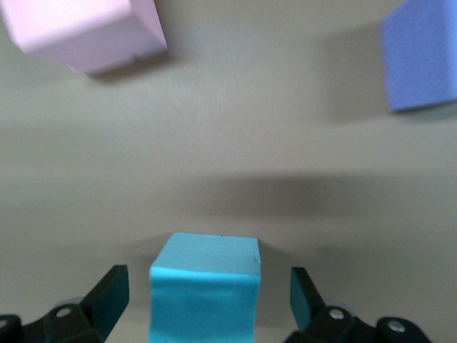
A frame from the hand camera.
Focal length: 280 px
- the blue block located at [419, 31] left/right of gripper: right
- the blue block located at [419, 31] height off gripper centerline, wrist view: 13.8 centimeters up
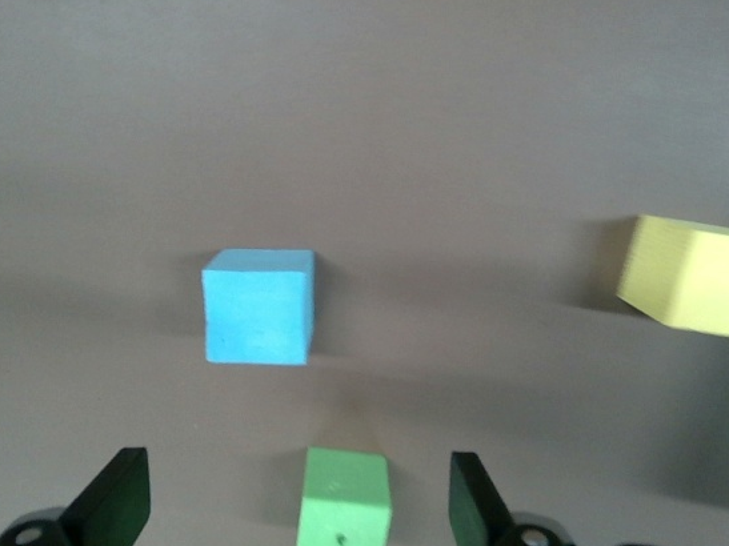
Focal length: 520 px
- the block located at [344, 518] left/right of gripper: right
- the small matte sky-blue foam cube located at [259, 289] height off gripper centerline, wrist view: 3.5 centimeters up
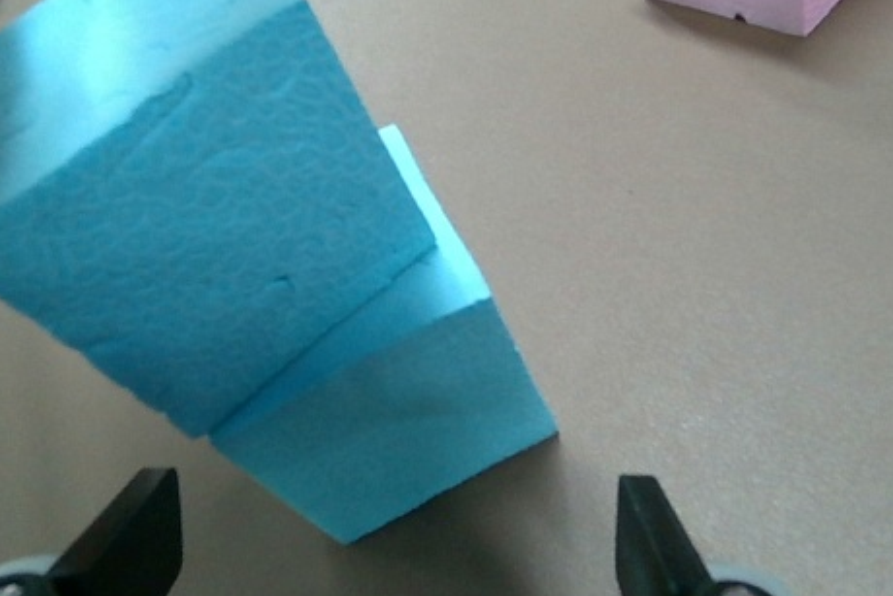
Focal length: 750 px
- the blue block located at [160, 169] left/right of gripper: left
- the blue block located at [160, 169] height off gripper centerline, wrist view: 7.2 centimeters up
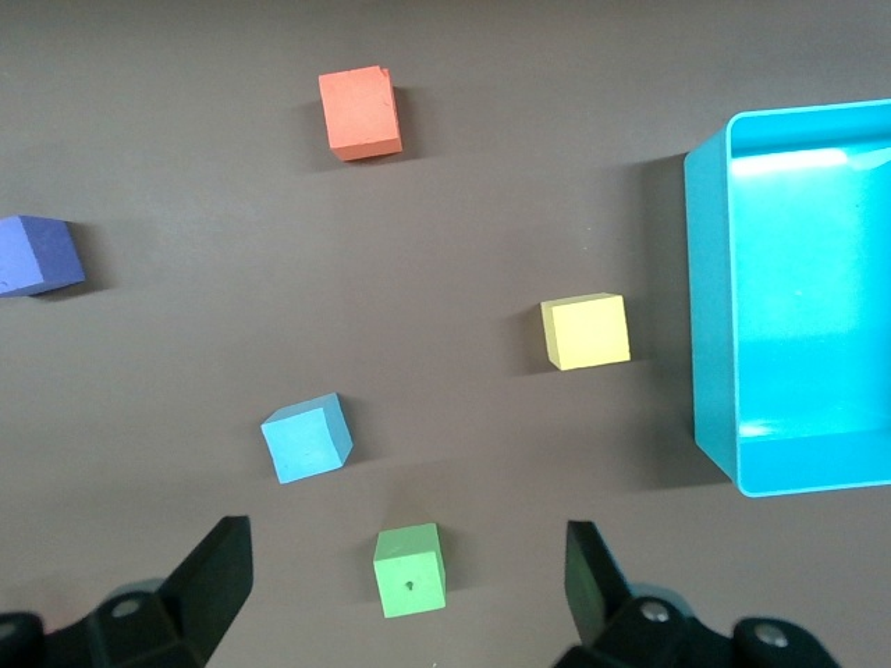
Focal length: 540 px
- the block located at [357, 96] left/right of gripper: left
- the block located at [357, 96] height off gripper centerline, wrist view: 22.8 centimeters up
